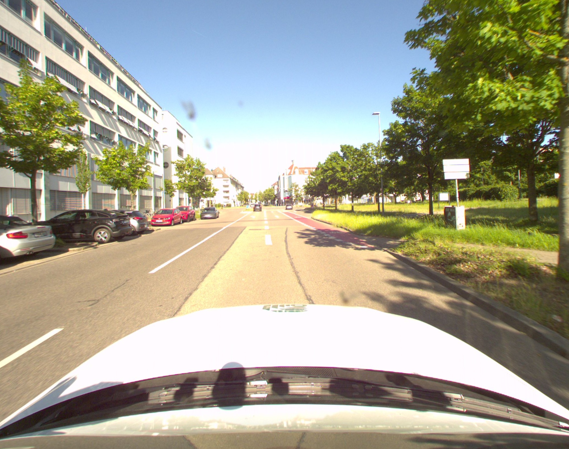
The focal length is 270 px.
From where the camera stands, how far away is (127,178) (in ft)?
58.7

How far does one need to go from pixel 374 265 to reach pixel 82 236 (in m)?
12.4

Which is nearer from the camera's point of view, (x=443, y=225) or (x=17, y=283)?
(x=17, y=283)

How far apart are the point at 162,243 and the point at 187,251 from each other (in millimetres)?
3167

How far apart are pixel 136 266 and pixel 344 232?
10.0 metres

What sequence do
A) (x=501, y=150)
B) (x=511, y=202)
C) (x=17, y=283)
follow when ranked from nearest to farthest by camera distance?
(x=17, y=283) → (x=501, y=150) → (x=511, y=202)

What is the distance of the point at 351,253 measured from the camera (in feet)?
27.1

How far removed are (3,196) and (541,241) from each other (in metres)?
28.4

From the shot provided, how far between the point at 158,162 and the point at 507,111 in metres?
48.0

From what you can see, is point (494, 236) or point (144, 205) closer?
point (494, 236)

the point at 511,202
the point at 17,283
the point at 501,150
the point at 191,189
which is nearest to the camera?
the point at 17,283

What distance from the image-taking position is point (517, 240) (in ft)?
26.1

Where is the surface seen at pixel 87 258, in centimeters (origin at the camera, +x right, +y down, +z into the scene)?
(-621, 103, 857)

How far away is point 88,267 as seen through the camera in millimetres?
7307

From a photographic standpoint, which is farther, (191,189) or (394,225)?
(191,189)

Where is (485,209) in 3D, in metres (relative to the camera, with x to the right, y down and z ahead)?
(16.60, -1.27, 22.60)

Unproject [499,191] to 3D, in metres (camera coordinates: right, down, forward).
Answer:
(24.42, -3.76, 30.96)

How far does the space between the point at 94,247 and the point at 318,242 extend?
9.03 meters

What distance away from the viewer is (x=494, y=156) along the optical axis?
13954 millimetres

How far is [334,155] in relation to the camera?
3616 centimetres

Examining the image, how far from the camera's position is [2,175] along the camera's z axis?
58.4ft

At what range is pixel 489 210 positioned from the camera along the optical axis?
2152 centimetres

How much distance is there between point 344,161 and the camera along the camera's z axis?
3532 cm
